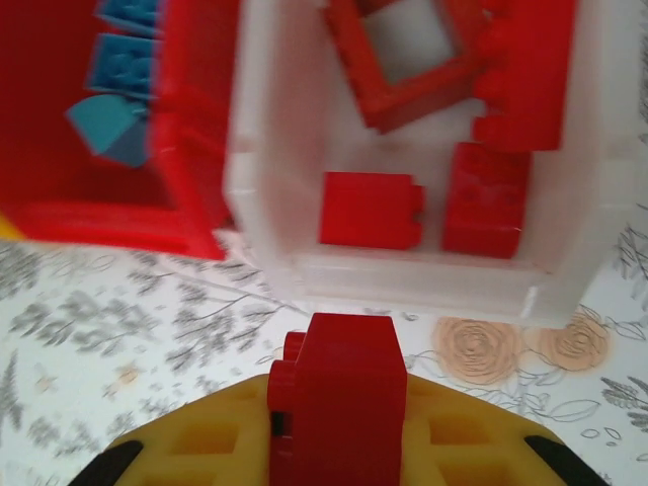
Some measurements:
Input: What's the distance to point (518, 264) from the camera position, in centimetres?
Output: 14.8 centimetres
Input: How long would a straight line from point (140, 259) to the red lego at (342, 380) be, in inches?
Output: 7.9 inches
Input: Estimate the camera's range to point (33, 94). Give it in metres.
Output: 0.200 metres
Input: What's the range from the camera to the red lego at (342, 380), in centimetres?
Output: 6.7 centimetres
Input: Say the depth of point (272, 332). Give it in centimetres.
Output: 20.9 centimetres
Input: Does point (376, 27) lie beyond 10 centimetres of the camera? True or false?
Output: True
